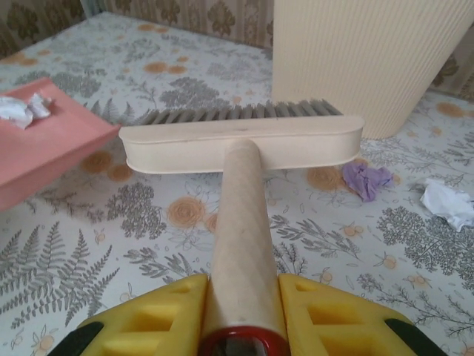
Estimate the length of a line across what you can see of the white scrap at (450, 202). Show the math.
Actual span ≈ 3.1 cm
Edges: (440, 216), (458, 191)
Span in the image = √((458 - 440)² + (216 - 191)²) = 31 px
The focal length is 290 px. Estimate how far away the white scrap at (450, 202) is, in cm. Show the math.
Distance = focal length × actual span / span in the image = 290 × 3.1 / 31 = 29.0 cm
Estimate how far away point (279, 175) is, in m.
0.361
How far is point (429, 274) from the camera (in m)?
0.280
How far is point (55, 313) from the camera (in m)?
0.254
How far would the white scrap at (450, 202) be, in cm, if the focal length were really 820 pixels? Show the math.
Distance = focal length × actual span / span in the image = 820 × 3.1 / 31 = 82.0 cm
